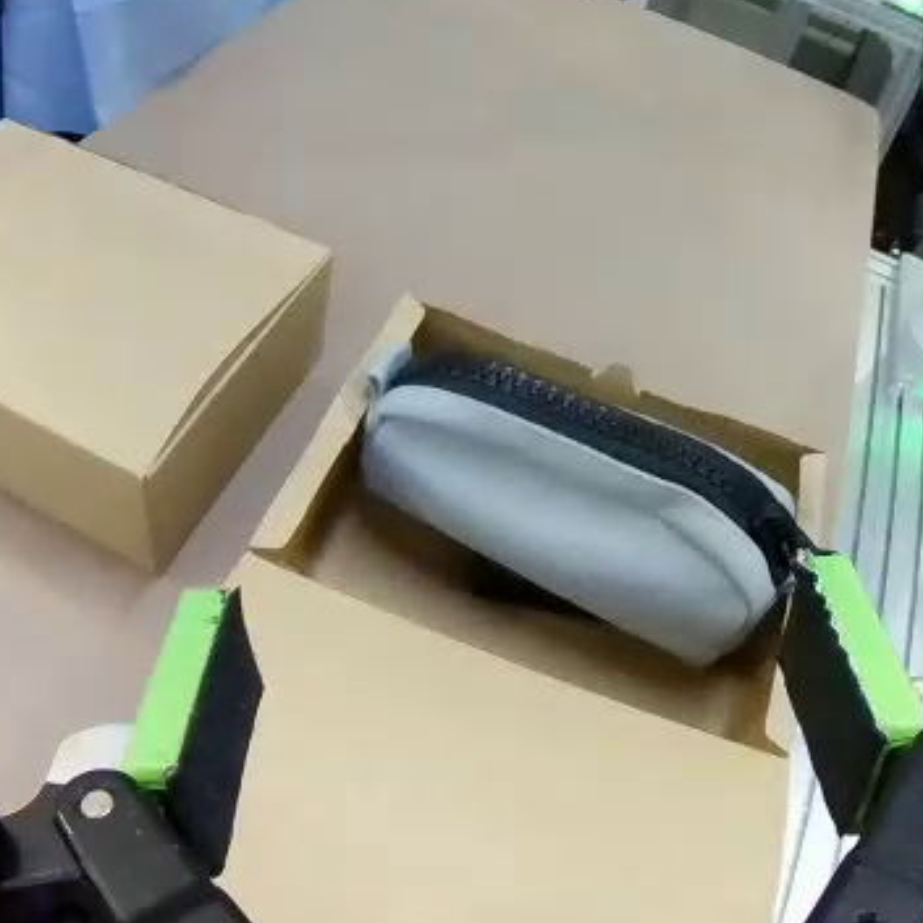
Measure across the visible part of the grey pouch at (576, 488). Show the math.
Physical span ≈ 9.5 cm
Endpoints: (531, 580), (618, 407)
Span in the image = √((618 - 531)² + (580 - 407)²) = 194 px
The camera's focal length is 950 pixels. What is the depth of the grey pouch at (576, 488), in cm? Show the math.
Distance from the camera = focal length × physical span / span in the image = 950 × 9.5 / 194 = 46.5 cm
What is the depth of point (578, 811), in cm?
34.0
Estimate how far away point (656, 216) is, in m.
0.785
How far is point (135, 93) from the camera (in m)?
0.717
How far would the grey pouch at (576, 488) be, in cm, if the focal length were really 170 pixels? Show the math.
Distance from the camera = focal length × physical span / span in the image = 170 × 9.5 / 194 = 8.3 cm
